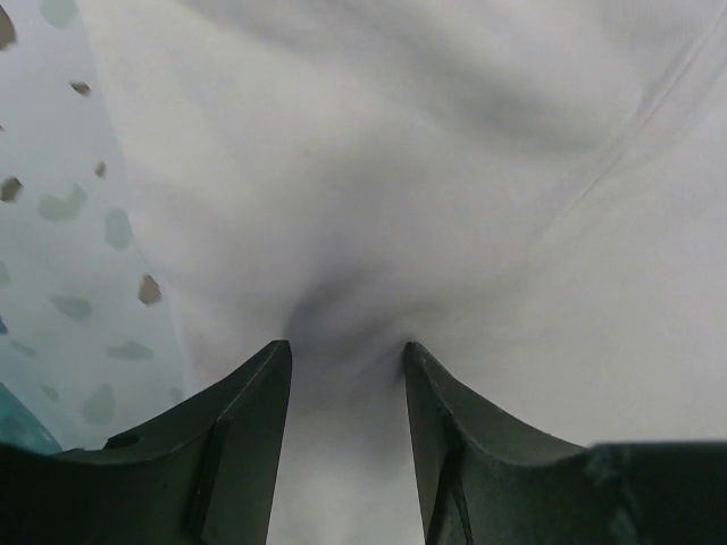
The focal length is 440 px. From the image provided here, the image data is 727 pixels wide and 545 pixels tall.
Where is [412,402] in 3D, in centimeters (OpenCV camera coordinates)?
(1.1, 3.3, 11.5)

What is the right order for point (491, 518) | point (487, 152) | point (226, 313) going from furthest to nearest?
point (226, 313) > point (487, 152) > point (491, 518)

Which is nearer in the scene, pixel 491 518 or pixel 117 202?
pixel 491 518

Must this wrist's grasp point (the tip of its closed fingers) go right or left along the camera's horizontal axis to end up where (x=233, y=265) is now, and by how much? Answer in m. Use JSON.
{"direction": "left", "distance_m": 0.038}

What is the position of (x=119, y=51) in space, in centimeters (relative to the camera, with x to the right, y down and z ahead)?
(-7.7, -6.9, 13.5)

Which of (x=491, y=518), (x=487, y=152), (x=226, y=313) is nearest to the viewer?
(x=491, y=518)

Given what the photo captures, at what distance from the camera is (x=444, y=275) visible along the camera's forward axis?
0.14 meters

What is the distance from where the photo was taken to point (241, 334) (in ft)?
0.51

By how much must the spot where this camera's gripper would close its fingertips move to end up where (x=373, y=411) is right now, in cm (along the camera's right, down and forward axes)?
(0.9, 2.4, 1.1)

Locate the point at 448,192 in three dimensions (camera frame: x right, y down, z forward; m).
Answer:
(0.024, -0.026, 0.135)

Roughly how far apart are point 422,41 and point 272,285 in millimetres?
88

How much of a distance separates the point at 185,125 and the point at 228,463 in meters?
0.11

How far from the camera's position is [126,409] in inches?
6.71

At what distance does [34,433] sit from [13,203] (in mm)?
89

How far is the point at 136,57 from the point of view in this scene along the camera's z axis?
0.442ft

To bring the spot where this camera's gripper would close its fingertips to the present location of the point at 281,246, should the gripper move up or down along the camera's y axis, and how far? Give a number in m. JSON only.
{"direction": "up", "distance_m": 0.034}

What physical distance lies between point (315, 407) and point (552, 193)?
0.11m

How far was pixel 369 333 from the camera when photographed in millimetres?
151

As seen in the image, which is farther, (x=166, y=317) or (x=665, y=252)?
(x=166, y=317)

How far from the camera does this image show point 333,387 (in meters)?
0.16

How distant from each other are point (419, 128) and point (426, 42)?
24mm

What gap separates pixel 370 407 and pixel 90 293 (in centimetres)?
10.9

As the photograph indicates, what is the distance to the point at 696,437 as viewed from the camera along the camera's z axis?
0.484 feet

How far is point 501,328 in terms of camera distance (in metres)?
0.14

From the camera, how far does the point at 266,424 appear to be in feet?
0.35

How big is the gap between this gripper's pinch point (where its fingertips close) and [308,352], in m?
0.01
